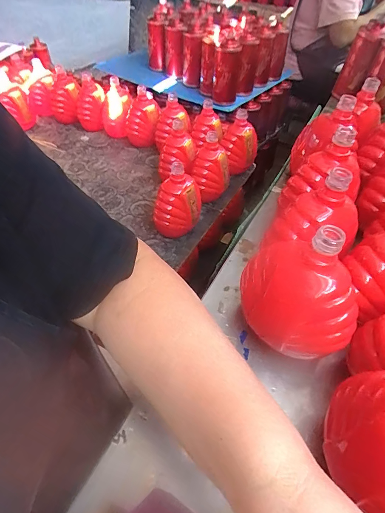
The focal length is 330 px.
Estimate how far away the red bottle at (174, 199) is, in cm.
70.3
